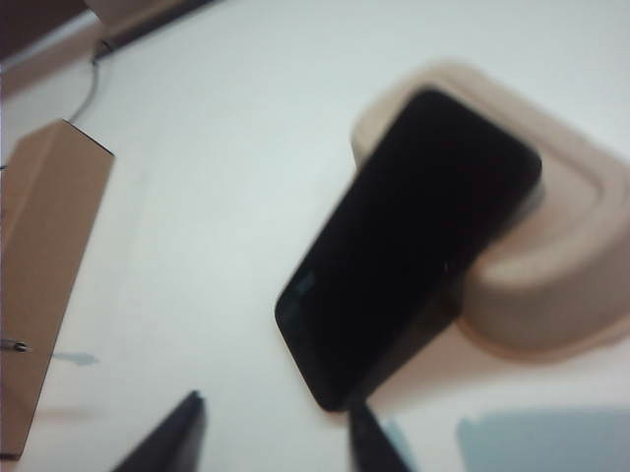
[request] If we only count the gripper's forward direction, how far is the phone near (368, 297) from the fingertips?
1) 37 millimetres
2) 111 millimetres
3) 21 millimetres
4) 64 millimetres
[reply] 2
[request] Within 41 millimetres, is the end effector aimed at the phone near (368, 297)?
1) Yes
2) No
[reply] 2
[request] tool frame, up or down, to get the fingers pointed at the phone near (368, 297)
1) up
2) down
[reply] 2
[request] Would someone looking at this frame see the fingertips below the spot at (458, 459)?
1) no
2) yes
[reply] 1
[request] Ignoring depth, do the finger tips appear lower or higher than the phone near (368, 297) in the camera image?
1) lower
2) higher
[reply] 1
